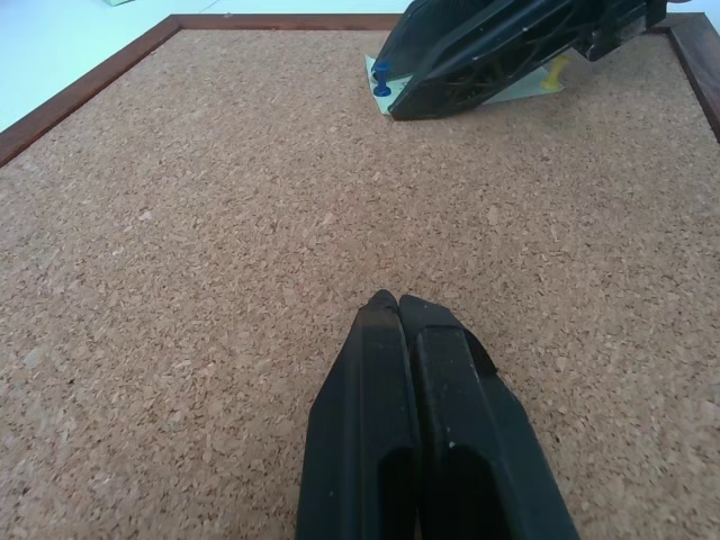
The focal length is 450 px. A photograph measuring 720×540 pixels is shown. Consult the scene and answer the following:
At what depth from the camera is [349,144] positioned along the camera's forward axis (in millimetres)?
161

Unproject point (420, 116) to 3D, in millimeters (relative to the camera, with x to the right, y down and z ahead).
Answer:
(23, -60, 168)

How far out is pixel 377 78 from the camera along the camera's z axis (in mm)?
184

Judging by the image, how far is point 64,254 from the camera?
0.133 m

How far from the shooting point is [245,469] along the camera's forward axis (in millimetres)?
86

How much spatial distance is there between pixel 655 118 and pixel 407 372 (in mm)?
150

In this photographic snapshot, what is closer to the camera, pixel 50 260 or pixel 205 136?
pixel 50 260

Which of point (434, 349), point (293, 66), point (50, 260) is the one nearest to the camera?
point (434, 349)

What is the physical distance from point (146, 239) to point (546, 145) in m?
0.135

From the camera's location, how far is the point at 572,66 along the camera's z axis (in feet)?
0.620

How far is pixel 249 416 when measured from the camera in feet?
0.307

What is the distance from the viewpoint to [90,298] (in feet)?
0.393

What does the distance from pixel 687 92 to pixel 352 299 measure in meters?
0.160

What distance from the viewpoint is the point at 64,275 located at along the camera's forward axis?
0.127 meters

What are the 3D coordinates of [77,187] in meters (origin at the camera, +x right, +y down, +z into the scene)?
(-0.103, -0.031, 0.158)

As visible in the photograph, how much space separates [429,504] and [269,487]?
0.036 meters

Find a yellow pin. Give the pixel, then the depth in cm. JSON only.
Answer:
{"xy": [554, 77], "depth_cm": 17.6}

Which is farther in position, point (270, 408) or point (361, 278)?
point (361, 278)
